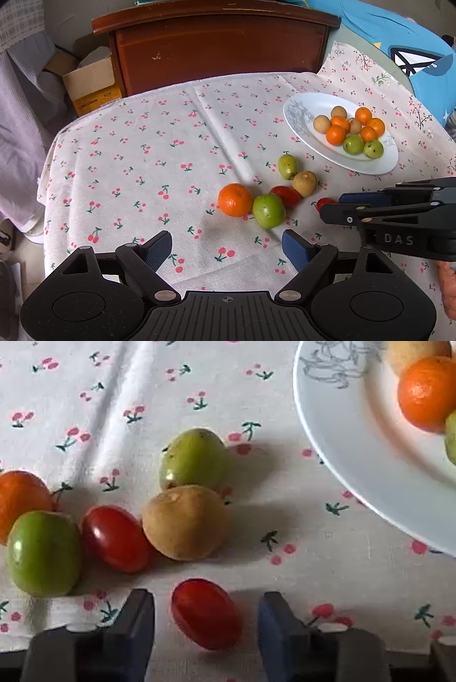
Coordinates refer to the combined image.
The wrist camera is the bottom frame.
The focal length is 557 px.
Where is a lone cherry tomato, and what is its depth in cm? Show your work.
Pixel: (207, 613)
Edge pixels: (177, 585), (236, 644)
Apparent span = √((236 − 177)² + (644 − 585)²) = 83 px
Real span ≈ 2.6 cm
Depth = focal length × real span ÷ apparent span = 557 × 2.6 ÷ 83 = 17.4 cm
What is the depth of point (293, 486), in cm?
21.1
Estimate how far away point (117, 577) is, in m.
0.20
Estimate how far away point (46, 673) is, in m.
0.08
